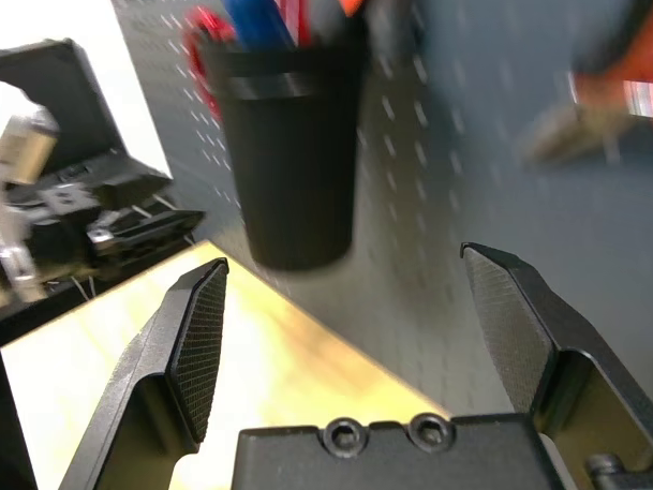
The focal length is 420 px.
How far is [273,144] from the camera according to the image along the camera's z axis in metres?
0.186

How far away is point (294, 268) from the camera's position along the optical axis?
221 mm

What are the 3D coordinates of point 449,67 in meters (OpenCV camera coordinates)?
(0.063, -0.091, 0.213)

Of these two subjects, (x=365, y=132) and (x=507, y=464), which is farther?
(x=365, y=132)

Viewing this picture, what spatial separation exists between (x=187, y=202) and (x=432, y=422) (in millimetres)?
622

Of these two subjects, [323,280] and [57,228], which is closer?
[57,228]

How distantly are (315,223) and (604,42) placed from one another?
0.140m

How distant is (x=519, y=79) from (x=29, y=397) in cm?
50.8

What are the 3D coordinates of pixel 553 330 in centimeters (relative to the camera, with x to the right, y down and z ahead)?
(4.5, 1.7, 8.3)

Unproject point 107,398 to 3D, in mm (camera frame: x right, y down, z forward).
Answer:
(-39, 28, 75)

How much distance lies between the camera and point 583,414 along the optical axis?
0.259 ft

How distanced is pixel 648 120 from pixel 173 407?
0.194 m

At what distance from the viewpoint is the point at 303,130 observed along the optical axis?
0.599 ft

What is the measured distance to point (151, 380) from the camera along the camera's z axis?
0.080 metres

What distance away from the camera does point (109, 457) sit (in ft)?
0.216

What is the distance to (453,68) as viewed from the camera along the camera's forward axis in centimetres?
21.2

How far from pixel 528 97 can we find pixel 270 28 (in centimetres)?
12.0

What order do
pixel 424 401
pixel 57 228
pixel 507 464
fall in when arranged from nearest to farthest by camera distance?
pixel 507 464, pixel 57 228, pixel 424 401

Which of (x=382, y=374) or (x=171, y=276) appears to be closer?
(x=382, y=374)

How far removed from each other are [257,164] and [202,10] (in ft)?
0.806

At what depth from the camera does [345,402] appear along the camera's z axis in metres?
0.384

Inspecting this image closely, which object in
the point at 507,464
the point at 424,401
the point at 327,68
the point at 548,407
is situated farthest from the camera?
the point at 424,401

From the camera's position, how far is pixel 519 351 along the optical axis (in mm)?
93
